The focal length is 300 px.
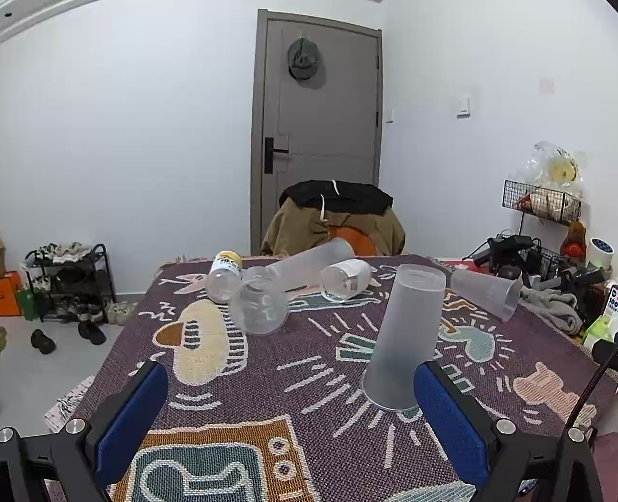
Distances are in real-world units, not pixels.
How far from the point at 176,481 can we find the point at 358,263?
0.471m

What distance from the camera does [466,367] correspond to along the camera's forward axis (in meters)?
0.355

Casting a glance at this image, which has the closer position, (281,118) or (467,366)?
(467,366)

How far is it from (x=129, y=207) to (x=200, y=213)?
0.492 m

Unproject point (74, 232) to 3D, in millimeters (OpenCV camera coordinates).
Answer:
(-1605, -168, 1565)

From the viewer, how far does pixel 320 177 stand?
1.938m

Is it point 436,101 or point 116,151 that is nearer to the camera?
point 436,101

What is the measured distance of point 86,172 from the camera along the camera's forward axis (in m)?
1.486

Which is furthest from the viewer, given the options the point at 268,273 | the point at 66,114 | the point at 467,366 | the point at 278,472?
the point at 66,114

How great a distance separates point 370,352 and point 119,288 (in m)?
1.994

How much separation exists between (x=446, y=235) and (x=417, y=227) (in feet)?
0.861

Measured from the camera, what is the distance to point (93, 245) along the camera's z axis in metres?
1.634

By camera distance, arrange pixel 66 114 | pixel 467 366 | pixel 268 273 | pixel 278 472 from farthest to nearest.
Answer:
pixel 66 114, pixel 268 273, pixel 467 366, pixel 278 472

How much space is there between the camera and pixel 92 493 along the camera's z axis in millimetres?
33

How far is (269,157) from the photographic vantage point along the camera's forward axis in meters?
1.806

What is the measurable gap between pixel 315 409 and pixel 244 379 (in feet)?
0.312

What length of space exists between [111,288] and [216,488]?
2.026m

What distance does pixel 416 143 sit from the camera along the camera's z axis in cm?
156.5

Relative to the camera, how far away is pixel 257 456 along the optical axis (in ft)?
0.715

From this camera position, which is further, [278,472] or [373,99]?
[373,99]

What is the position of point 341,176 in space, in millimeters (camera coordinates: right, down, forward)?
(226, -510, 1975)

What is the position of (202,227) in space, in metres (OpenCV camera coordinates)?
(-0.691, -0.161, 1.832)

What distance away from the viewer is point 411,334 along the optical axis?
0.269 metres
